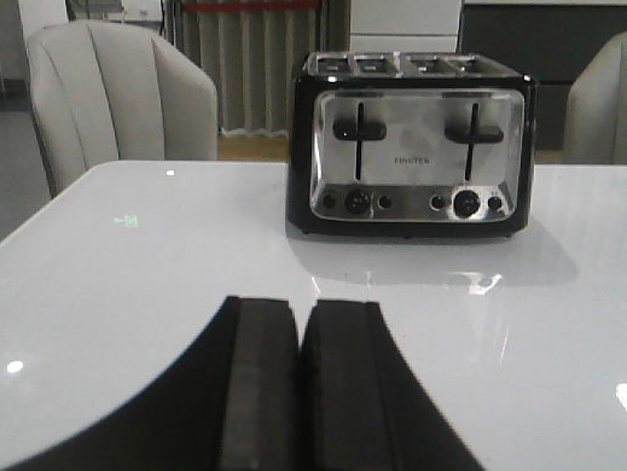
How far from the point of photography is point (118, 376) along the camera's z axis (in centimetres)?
42.9

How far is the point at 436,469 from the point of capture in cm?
7.4

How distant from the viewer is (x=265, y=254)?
2.031ft

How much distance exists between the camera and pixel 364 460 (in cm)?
7.4

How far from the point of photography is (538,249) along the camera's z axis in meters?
0.640

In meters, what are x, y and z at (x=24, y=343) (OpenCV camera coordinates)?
(-0.225, 0.084, 0.465)

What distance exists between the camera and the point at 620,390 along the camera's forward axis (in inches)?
16.72

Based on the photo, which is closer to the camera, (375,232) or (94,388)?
(94,388)

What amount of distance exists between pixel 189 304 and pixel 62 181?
2.968 feet

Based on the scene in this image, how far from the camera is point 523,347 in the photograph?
470 mm

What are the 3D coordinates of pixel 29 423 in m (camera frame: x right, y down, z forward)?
(-0.181, 0.120, 0.384)

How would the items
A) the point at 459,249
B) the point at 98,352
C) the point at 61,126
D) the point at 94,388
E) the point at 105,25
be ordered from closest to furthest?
the point at 94,388, the point at 98,352, the point at 459,249, the point at 61,126, the point at 105,25

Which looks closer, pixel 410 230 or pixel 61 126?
pixel 410 230

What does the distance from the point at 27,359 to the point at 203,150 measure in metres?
1.214

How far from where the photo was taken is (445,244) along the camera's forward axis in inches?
25.48

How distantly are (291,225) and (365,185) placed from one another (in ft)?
0.366

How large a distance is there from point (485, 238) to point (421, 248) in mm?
80

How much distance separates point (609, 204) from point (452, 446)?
78.1cm

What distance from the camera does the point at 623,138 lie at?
1.637m

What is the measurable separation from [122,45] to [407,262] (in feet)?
3.804

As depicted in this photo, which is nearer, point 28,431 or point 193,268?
point 28,431

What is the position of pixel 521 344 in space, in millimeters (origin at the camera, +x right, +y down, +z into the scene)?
(163, 85, 474)

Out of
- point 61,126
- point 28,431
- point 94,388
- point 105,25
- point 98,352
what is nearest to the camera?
point 28,431
